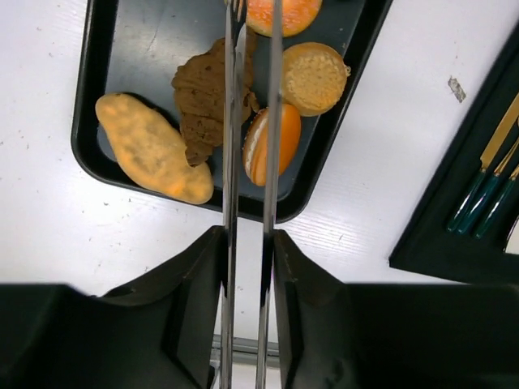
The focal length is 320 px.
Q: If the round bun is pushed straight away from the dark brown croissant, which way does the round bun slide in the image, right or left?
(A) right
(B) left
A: A
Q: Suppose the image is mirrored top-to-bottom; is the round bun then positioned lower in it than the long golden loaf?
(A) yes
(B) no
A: A
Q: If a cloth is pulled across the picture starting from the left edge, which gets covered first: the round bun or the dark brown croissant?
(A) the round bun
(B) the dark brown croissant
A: B
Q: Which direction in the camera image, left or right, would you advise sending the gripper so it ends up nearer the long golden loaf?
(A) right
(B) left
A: B
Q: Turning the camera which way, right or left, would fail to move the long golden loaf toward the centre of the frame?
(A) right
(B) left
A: A
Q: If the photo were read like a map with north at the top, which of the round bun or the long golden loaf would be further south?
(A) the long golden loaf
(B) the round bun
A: A
